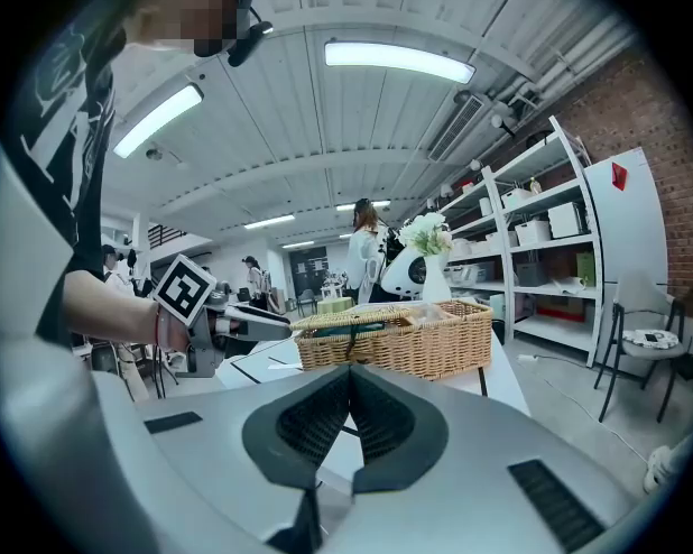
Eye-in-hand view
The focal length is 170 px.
Depth to the spot at (343, 165), please.
A. 2.48 m B. 1.32 m C. 4.68 m
A
What's the straight distance from the spot at (338, 233) over to the spot at (424, 185)?
A. 1.52 m B. 0.88 m C. 4.57 m D. 2.64 m
D
The spot at (426, 194) is less than 7 m from camera, true?
A. No B. Yes
B
Estimate how far from the lens the spot at (424, 185) is.
A. 3.64 m B. 6.85 m
A
For the spot at (293, 129) and the spot at (301, 160), which is farther from the camera?
A. the spot at (293, 129) B. the spot at (301, 160)
B
Find the depth of the spot at (426, 353).
A. 0.14 m B. 0.21 m C. 0.32 m
B
